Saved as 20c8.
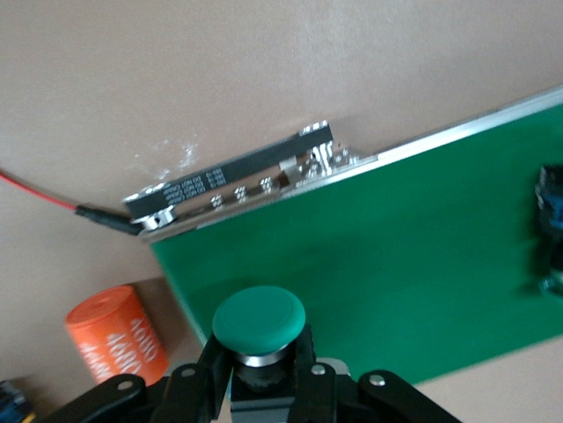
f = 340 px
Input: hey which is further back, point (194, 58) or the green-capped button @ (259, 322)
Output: point (194, 58)
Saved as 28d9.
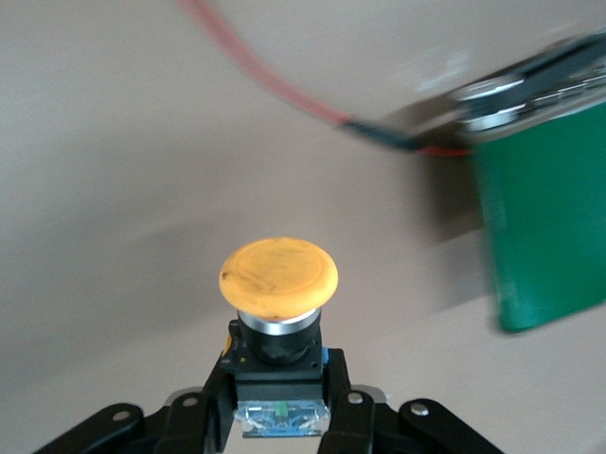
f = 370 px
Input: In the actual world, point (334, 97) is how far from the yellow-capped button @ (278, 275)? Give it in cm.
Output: ~16.7 cm
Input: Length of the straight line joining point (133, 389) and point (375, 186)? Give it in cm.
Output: ~27.2 cm
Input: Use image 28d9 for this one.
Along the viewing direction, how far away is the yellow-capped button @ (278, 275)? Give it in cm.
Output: ~11.6 cm
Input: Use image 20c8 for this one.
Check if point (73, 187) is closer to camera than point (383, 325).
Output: nope
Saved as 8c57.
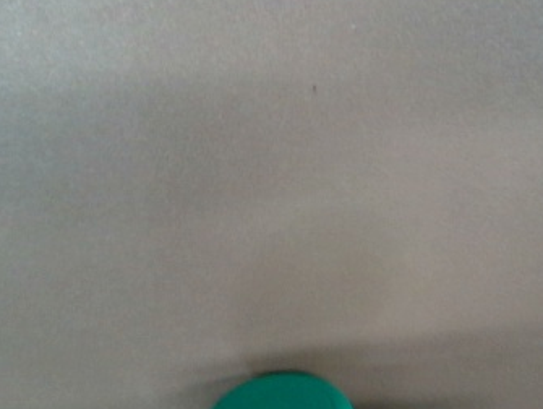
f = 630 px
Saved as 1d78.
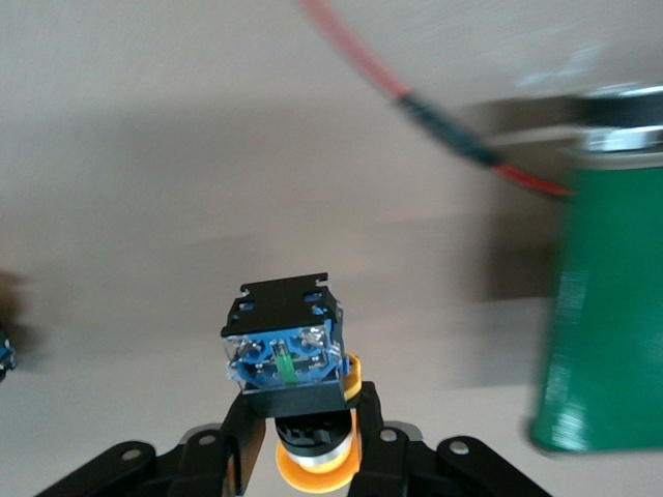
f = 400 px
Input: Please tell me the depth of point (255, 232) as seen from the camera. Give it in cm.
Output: ~22.6 cm
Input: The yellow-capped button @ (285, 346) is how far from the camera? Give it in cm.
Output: ~12.6 cm
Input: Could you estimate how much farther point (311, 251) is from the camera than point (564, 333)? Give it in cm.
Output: ~5.2 cm
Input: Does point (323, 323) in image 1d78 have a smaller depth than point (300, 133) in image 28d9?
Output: yep
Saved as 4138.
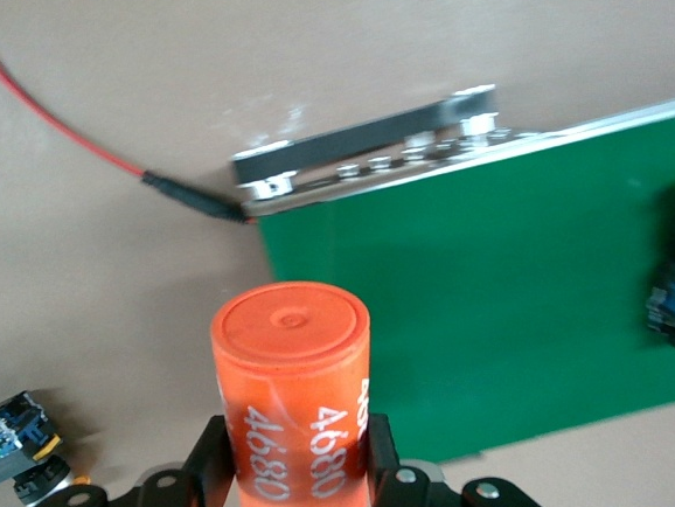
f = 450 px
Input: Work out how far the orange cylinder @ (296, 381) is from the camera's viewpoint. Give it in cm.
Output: ~11.2 cm
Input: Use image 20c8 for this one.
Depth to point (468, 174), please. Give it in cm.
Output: ~18.4 cm
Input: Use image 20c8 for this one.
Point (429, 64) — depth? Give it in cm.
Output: ~23.4 cm
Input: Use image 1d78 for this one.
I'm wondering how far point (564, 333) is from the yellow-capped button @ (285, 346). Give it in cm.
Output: ~13.1 cm
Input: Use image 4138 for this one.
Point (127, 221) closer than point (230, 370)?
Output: nope
